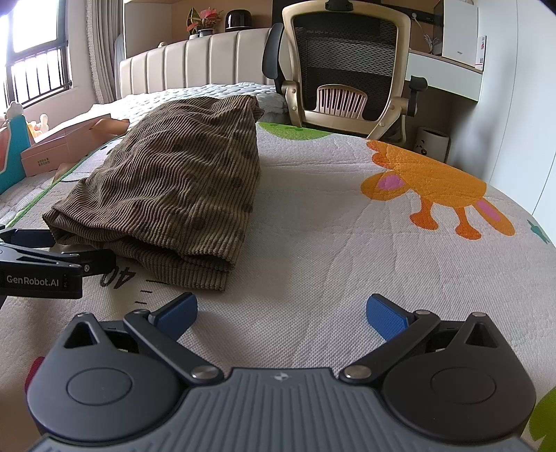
Give me the depth of the bed at x=330, y=250.
~0.183 m
Give me the depth of the surface at x=398, y=66.
~0.701 m
Give me the depth of the surface at x=419, y=292.
~0.152 m
Give me the depth of the surface at x=419, y=143.
~1.500 m
Give me the depth of the surface at x=186, y=77.
~1.331 m
Give me the depth of the surface at x=323, y=240.
~0.191 m
